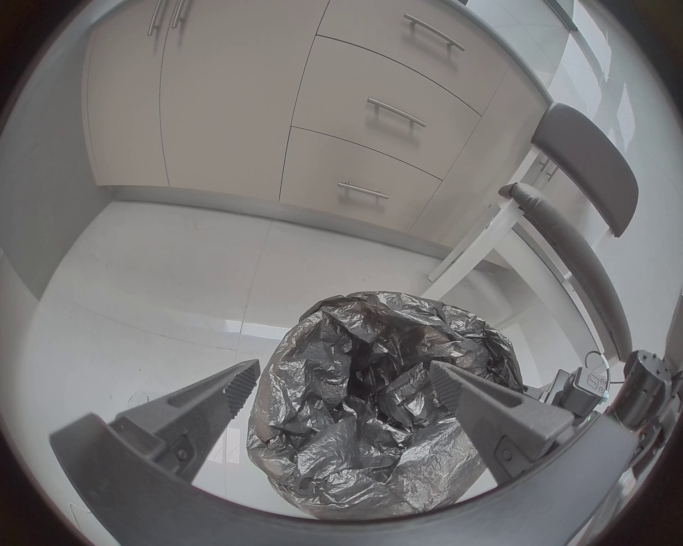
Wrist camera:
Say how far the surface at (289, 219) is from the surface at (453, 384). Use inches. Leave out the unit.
26.5

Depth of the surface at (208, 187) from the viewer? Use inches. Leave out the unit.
17.7

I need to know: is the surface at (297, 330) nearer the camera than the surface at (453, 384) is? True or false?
False.

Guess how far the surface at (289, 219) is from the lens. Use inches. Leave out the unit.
25.5

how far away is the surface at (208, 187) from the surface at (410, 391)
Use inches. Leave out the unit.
26.8

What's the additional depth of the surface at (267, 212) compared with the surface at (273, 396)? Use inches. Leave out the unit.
19.2

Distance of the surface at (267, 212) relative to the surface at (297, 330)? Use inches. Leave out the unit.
22.3

